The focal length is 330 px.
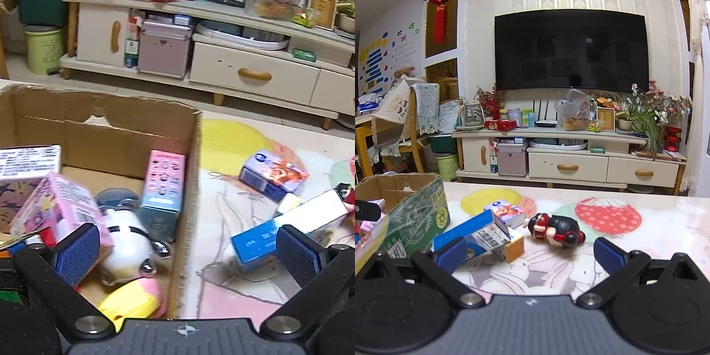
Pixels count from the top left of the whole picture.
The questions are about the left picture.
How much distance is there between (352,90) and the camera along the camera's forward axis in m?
1.261

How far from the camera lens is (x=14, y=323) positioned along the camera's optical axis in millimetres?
58

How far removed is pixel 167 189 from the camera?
0.282m

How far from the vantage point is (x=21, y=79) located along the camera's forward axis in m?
1.474

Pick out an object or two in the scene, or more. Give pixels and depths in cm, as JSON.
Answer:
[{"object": "box", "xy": [137, 131], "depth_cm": 33.5}]

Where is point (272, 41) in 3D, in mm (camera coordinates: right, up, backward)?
(409, 586, -1292)

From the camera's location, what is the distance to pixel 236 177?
0.407 m

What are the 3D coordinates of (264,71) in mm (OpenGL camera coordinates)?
(364, 443, -1285)

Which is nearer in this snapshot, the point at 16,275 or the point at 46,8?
the point at 16,275

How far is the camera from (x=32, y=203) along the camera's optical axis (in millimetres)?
243

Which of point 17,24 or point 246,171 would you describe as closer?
point 246,171

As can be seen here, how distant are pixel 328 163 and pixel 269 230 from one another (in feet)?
0.828

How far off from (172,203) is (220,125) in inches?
10.22

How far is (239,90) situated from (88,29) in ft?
2.392

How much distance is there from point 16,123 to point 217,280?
26.8 centimetres

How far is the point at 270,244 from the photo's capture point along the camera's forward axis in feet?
0.841

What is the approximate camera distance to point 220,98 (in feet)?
4.665

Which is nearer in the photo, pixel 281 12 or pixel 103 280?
pixel 103 280
